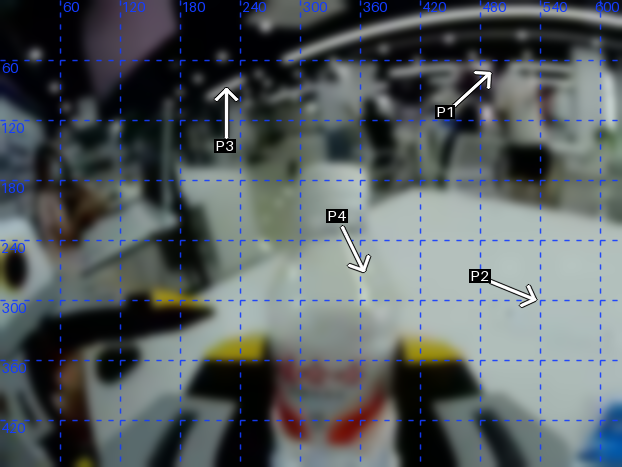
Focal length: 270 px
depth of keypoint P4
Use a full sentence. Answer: Keypoint P4 sits 0.09 meters from the camera.
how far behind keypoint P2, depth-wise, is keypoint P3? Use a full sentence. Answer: The depth gap between keypoint P2 and the farther keypoint P3 is 4.52 meters.
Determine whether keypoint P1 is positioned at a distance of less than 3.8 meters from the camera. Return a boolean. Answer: True
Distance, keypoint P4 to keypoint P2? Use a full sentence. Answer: From keypoint P4 to keypoint P2 it is 0.45 meters.
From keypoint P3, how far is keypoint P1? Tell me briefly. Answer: Straight-line distance, keypoint P3 to keypoint P1: 4.78 meters.
